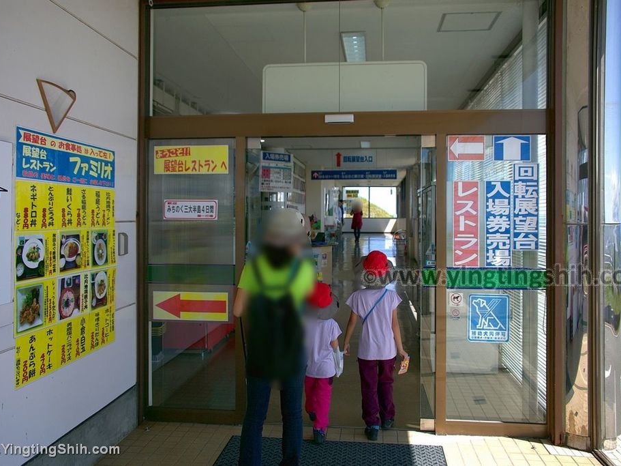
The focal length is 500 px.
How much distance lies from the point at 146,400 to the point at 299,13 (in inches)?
138

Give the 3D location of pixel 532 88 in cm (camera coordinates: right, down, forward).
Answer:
(178, -116, 399)

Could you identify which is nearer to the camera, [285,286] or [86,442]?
[285,286]

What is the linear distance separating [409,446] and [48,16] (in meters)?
3.77

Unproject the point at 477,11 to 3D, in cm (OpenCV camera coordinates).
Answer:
(139, -184, 413)

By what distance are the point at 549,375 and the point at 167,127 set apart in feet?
11.8

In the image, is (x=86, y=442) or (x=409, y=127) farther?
(x=409, y=127)

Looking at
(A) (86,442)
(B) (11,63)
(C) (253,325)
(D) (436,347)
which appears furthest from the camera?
(D) (436,347)

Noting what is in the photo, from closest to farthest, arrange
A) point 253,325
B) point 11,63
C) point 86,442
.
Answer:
point 253,325, point 11,63, point 86,442

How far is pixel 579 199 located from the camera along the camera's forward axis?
3.62 metres

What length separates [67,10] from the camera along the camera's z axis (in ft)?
10.2

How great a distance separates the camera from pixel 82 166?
324cm

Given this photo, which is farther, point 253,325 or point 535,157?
point 535,157

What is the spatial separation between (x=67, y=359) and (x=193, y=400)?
1370mm

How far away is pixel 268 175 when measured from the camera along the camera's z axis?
4.60 metres

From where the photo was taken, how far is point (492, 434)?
391 cm

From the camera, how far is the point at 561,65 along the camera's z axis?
3.74 meters

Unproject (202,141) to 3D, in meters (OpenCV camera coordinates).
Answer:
(-0.89, -0.75, 4.07)

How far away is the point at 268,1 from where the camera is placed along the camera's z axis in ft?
13.5

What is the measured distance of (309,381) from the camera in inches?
141

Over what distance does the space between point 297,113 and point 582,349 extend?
278cm

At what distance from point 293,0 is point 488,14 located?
1.62m

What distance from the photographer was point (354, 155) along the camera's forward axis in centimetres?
1124
